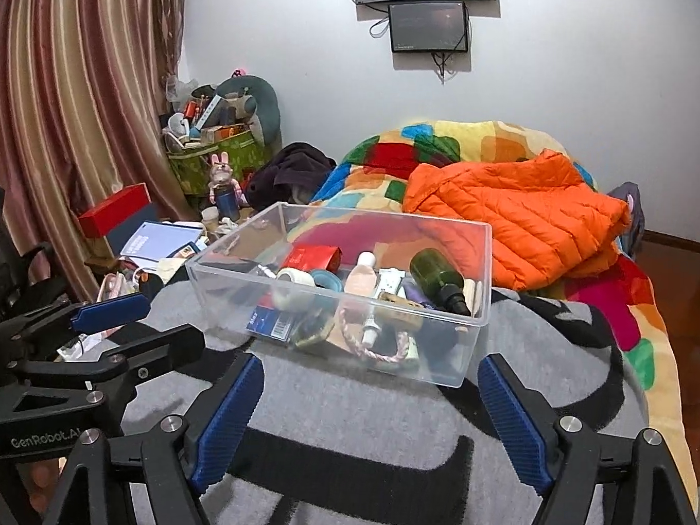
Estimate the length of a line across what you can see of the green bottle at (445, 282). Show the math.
Actual span ≈ 3.9 cm
Edges: (425, 297), (459, 273)
Apparent span = sqrt((459 - 425)^2 + (297 - 273)^2) = 42 px
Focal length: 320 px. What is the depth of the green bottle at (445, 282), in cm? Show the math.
Distance = focal length * actual span / apparent span = 320 * 3.9 / 42 = 29.7 cm
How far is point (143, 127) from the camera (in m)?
1.37
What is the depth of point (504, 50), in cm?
122.2
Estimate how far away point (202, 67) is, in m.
1.68
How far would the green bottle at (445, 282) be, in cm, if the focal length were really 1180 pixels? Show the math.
Distance = focal length * actual span / apparent span = 1180 * 3.9 / 42 = 109.6 cm
